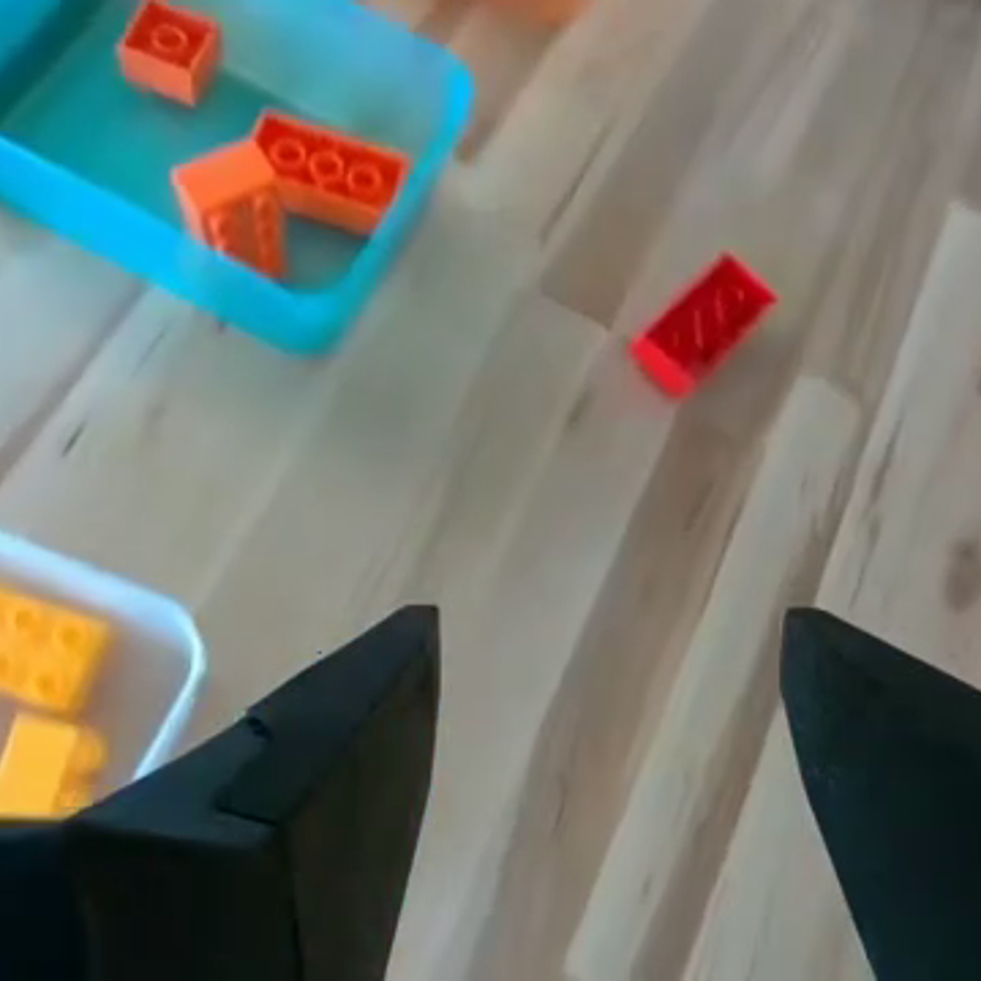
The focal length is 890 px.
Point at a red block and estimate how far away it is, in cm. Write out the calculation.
Pixel: (682, 350)
Endpoints: (677, 301), (729, 353)
Size in the image = √((729 − 677)² + (353 − 301)²) = 74 px
True size ≈ 3.3 cm
Distance from the camera = focal length × true size ÷ size in the image = 890 × 3.3 ÷ 74 = 39.7 cm
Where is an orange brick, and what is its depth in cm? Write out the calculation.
Pixel: (341, 175)
Endpoints: (309, 215), (337, 132)
Size in the image = √((337 − 309)² + (215 − 132)²) = 88 px
True size ≈ 3.7 cm
Distance from the camera = focal length × true size ÷ size in the image = 890 × 3.7 ÷ 88 = 37.4 cm
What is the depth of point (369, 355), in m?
0.375
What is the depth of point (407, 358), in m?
0.379
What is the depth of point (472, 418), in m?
0.377
